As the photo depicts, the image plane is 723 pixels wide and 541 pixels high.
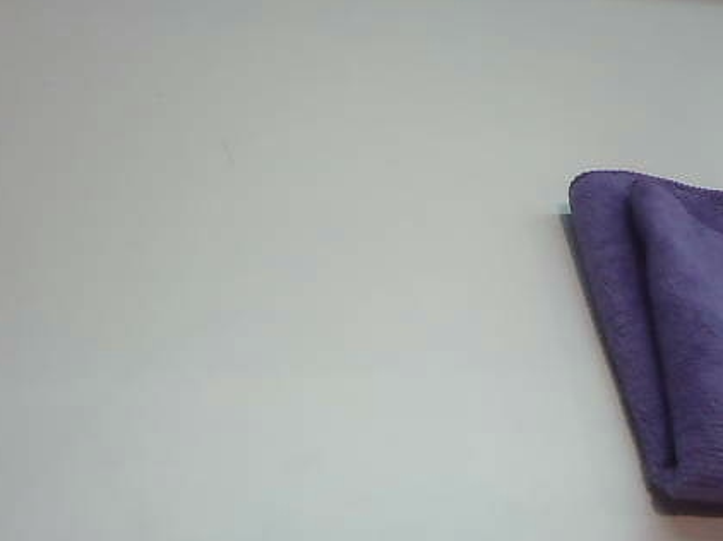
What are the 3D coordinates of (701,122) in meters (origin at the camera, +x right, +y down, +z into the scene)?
(0.185, -0.081, 0.419)

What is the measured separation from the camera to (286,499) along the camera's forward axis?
0.213m

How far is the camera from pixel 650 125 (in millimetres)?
408

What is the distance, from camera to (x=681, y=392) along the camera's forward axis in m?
0.234

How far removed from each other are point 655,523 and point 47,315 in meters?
0.198

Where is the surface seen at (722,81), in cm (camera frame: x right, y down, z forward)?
(21.6, -11.4, 46.2)

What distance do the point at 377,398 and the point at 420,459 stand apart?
26 mm

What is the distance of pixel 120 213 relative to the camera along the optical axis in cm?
30.0

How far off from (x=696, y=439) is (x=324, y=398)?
0.112 meters

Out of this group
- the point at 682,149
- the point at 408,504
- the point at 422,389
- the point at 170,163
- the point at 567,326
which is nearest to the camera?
the point at 408,504

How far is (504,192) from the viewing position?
34.3 cm

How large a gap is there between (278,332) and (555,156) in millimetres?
181

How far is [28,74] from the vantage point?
369 millimetres

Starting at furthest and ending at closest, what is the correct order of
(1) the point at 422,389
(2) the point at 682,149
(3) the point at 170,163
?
(2) the point at 682,149, (3) the point at 170,163, (1) the point at 422,389

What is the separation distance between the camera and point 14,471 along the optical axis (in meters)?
0.212

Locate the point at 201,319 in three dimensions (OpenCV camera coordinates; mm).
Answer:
(-53, 16, 263)

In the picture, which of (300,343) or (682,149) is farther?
(682,149)

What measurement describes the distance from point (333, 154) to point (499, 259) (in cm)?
9.2

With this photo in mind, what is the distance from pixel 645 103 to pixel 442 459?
283mm

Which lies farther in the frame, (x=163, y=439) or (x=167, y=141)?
(x=167, y=141)

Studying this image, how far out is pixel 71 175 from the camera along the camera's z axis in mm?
315

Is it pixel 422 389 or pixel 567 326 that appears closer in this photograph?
pixel 422 389

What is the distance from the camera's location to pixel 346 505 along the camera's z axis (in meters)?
0.213
